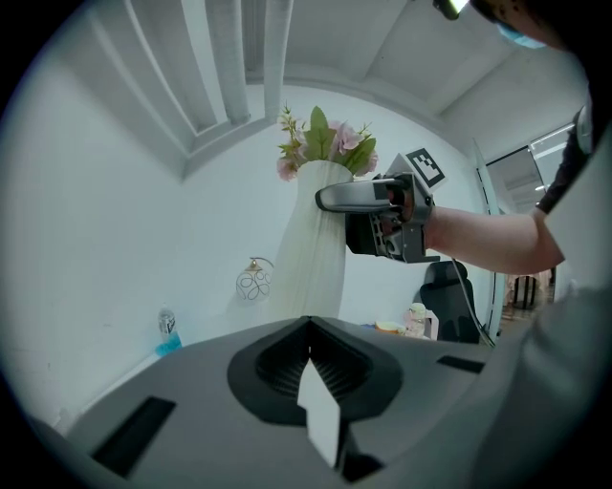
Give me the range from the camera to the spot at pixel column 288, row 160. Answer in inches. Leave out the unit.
7.7
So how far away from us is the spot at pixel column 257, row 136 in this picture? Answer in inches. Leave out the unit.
27.9
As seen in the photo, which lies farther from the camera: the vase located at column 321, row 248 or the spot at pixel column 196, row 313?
spot at pixel column 196, row 313
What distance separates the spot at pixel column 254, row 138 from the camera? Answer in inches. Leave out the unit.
27.8
